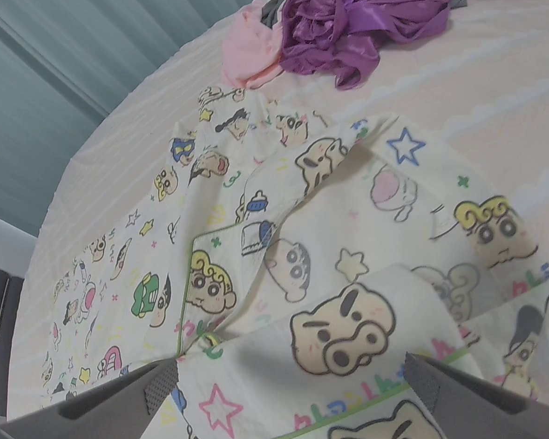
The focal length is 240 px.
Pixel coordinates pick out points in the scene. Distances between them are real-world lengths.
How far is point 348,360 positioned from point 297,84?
0.295 meters

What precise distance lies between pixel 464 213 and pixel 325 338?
0.355ft

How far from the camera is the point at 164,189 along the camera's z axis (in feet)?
0.977

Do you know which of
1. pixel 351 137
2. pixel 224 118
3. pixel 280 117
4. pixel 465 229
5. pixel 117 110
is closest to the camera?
pixel 465 229

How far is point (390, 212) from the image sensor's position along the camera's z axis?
0.152 m

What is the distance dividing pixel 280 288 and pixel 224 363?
65 mm

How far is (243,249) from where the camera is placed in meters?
0.175

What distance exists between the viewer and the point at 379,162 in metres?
0.175

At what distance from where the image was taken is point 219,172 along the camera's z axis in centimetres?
25.4

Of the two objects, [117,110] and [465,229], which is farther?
[117,110]

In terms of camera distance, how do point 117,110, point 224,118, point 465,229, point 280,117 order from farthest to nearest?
point 117,110 → point 224,118 → point 280,117 → point 465,229

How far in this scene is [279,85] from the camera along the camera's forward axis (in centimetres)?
29.8

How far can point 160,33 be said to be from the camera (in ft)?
3.560

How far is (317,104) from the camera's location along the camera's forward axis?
242 millimetres

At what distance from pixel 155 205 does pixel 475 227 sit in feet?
1.077

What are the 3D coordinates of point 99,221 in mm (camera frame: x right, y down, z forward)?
(-331, -1, 399)

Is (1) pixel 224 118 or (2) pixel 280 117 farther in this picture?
(1) pixel 224 118

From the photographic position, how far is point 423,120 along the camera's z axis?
171mm

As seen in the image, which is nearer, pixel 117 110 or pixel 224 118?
pixel 224 118

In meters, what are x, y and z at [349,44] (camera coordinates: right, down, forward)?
(0.086, -0.209, 0.246)

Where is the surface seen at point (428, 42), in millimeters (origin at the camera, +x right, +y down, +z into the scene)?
(175, -210, 215)

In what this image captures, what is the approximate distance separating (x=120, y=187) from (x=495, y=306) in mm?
529

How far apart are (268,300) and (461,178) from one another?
14.8cm
